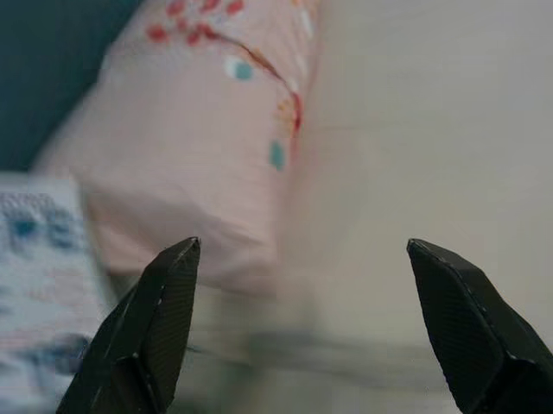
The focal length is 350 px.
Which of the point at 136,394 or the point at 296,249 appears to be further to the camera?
the point at 296,249

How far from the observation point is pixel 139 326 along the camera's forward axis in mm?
72

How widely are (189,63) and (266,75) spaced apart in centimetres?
10.0

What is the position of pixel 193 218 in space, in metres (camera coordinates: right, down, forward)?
(-0.085, 0.015, 0.361)

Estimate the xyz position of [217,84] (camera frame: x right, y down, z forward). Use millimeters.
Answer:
(-71, -143, 426)

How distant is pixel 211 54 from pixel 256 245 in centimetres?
26.3

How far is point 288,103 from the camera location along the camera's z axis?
0.439 metres

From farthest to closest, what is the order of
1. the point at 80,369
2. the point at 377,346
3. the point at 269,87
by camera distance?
the point at 269,87 > the point at 377,346 > the point at 80,369

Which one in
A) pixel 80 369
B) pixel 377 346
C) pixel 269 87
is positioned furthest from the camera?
pixel 269 87

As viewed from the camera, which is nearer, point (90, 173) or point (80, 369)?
point (80, 369)

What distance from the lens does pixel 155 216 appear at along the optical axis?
385mm

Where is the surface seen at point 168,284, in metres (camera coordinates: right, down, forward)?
(-0.025, 0.019, 0.083)

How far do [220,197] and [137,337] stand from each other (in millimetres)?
285

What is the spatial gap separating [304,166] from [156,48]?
26.3cm

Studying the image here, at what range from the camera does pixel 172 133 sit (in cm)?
39.7

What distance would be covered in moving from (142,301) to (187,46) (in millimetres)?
461

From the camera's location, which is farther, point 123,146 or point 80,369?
point 123,146

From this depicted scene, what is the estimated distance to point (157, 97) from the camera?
434 mm

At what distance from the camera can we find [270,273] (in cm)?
34.3

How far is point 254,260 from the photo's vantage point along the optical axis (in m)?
0.343

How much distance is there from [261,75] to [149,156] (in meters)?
0.169

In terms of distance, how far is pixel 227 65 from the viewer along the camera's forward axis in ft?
1.441

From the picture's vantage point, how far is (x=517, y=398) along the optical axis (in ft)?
0.220
